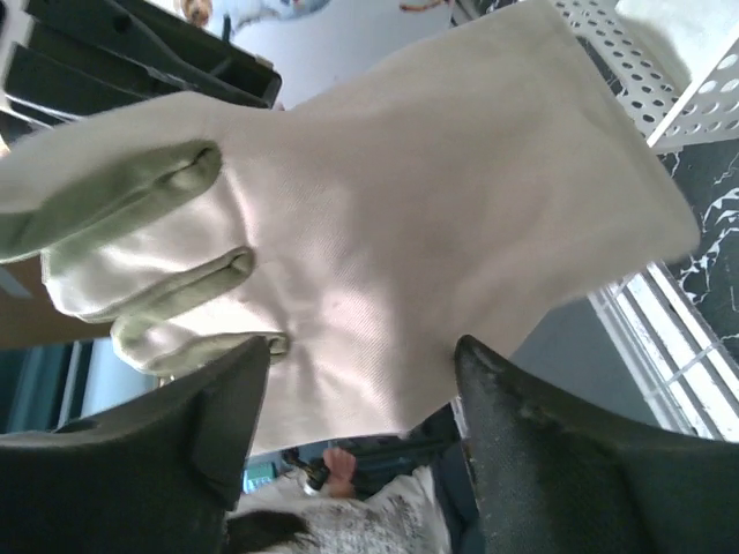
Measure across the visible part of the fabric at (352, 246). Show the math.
True size ≈ 18.9 cm
Opposite edges: (82, 318), (660, 164)
Apparent size = sqrt((660 - 82)^2 + (318 - 164)^2) = 598 px
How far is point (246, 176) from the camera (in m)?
0.121
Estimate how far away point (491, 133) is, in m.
0.137
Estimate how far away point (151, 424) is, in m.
0.072
